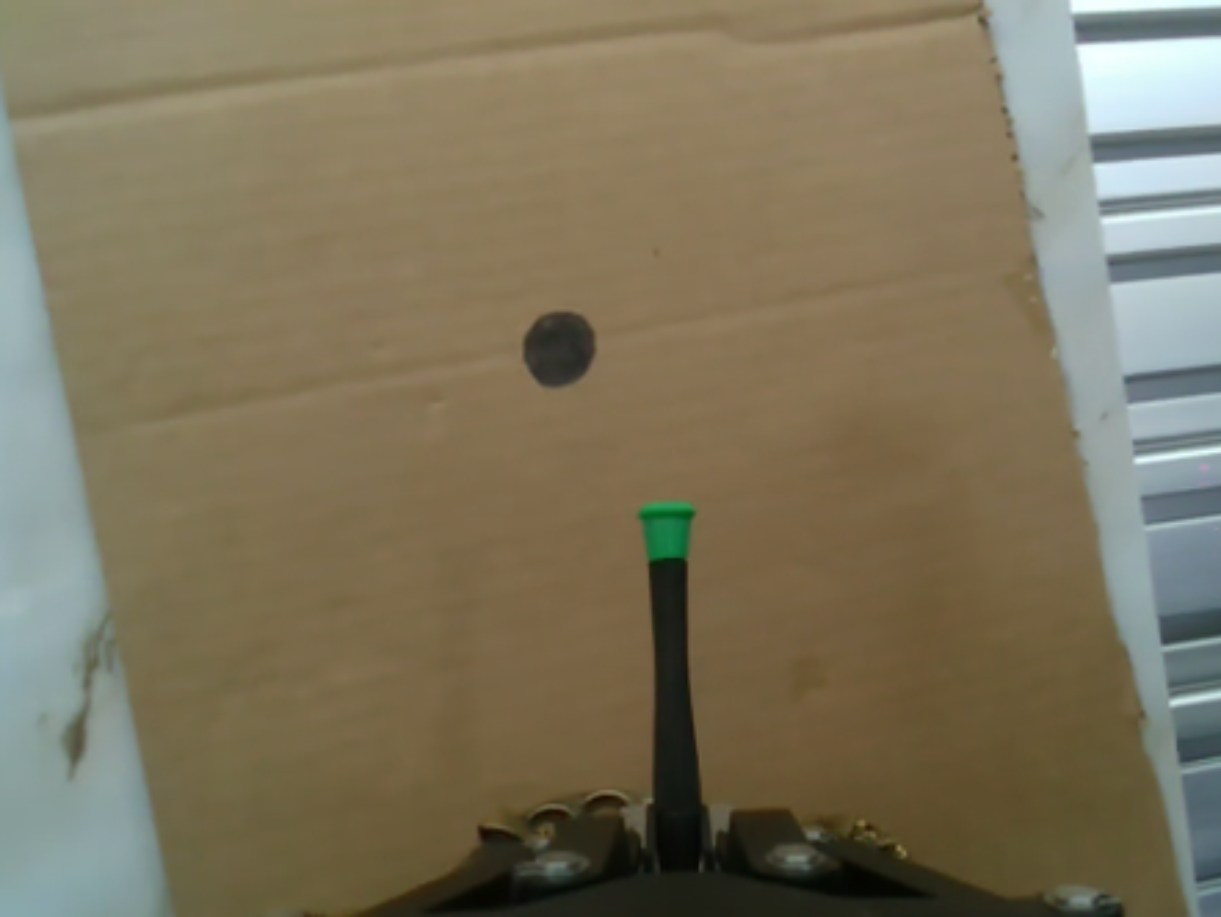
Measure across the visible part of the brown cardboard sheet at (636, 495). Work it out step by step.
Actual size ≈ 29.4 cm
Endpoints: (92, 495), (1084, 495)
Size in pixels = 1084 − 92 = 992 px
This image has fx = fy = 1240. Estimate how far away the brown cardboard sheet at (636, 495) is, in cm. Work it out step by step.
Distance from the camera = focal length × actual size ÷ size in pixels = 1240 × 29.4 ÷ 992 = 36.8 cm
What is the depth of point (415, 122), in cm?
36.1
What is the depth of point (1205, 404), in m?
0.418
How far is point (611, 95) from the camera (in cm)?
37.3
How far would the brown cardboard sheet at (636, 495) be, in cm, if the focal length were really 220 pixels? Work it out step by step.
Distance from the camera = focal length × actual size ÷ size in pixels = 220 × 29.4 ÷ 992 = 6.5 cm
